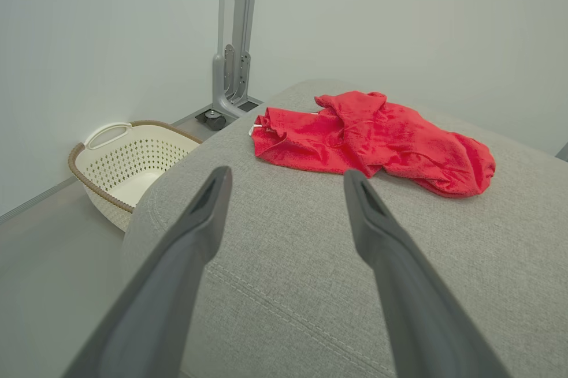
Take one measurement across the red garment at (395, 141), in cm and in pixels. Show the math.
Real size ≈ 27.4 cm
Edge pixels: (259, 116), (493, 160)
Size in pixels = sqrt((493 - 259)^2 + (160 - 116)^2) = 238 px
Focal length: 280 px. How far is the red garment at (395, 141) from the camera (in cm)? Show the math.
Distance = focal length * real size / size in pixels = 280 * 27.4 / 238 = 32.2 cm
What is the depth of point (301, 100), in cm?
44.8
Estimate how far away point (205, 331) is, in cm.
20.9
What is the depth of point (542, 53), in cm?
59.2
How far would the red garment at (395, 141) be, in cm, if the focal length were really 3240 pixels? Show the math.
Distance = focal length * real size / size in pixels = 3240 * 27.4 / 238 = 373.0 cm
